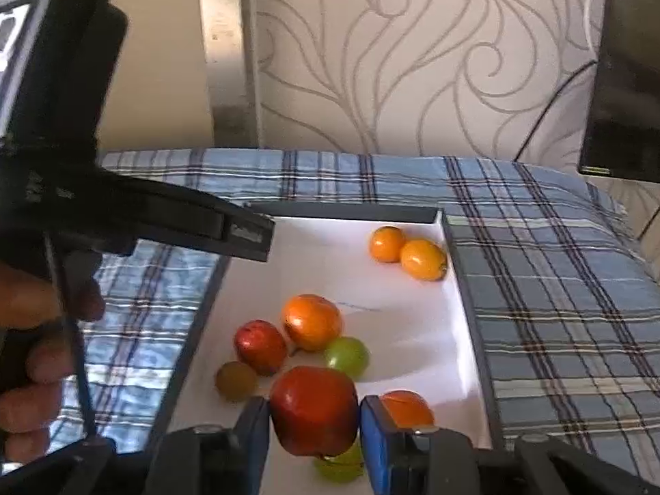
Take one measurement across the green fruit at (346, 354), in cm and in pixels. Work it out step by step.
True span ~ 2.7 cm
Endpoints: (328, 345), (367, 365)
Span in pixels = sqrt((367 - 328)**2 + (365 - 345)**2) = 44 px
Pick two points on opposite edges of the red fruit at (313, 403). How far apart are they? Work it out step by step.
True span ~ 2.5 cm
Endpoints: (313, 366), (313, 455)
Span in pixels = 455 - 366 = 89 px
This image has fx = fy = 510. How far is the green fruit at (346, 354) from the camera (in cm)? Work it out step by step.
Distance = focal length * true span / span in pixels = 510 * 2.7 / 44 = 31.3 cm
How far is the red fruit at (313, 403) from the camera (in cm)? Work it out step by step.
Distance = focal length * true span / span in pixels = 510 * 2.5 / 89 = 14.3 cm
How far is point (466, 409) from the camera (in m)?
0.292
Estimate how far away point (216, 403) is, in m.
0.296
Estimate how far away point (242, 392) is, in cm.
29.7
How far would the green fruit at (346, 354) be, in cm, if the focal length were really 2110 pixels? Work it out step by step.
Distance = focal length * true span / span in pixels = 2110 * 2.7 / 44 = 129.5 cm
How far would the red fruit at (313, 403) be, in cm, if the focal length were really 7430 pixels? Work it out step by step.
Distance = focal length * true span / span in pixels = 7430 * 2.5 / 89 = 208.7 cm
